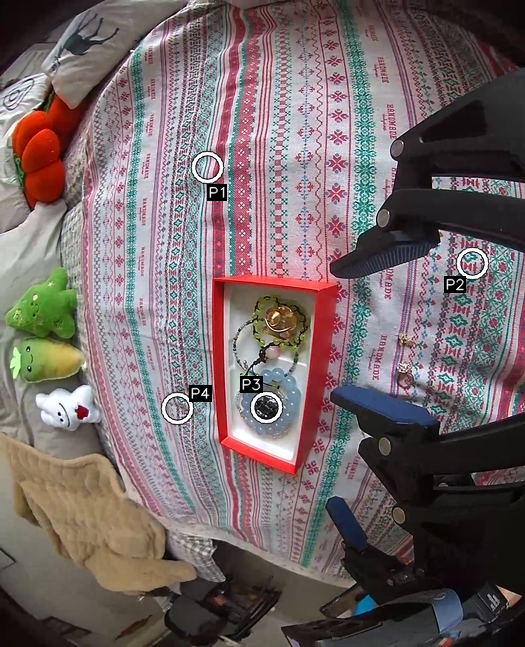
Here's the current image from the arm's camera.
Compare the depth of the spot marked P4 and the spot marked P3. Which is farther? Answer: the spot marked P4
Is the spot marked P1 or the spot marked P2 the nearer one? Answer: the spot marked P2
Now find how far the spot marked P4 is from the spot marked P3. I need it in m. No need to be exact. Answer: 0.19 meters
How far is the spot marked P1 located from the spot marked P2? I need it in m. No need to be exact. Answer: 0.28 meters
